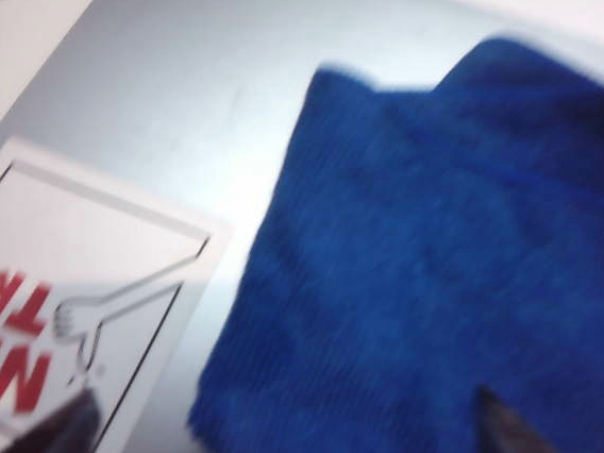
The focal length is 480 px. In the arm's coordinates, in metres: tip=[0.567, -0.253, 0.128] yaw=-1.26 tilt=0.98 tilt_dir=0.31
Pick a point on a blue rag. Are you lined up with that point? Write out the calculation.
Blue rag: pixel (460, 237)
Where the gripper would land if it went straight down: (292, 418)
Gap right in the image ~ 0.048 m
Gap up in the image ~ 0.052 m
Image right, in the arm's axes = (cos(yaw), sin(yaw)) = (cos(-1.26), sin(-1.26)) = (0.306, -0.952)
Image up, in the arm's axes = (-sin(yaw), cos(yaw)) = (0.952, 0.306)
Move = gap right * image right + gap up * image up = 0.048 * (0.306, -0.952) + 0.052 * (0.952, 0.306) = (0.064, -0.030) m
New position = tip + move = (0.567, -0.253) + (0.064, -0.030) = (0.631, -0.283) m
Length of the move = sqrt(0.064**2 + (-0.030)**2) = 0.071 m
Lined up (within 0.02 m)? 0.071 >= 0.02, so no
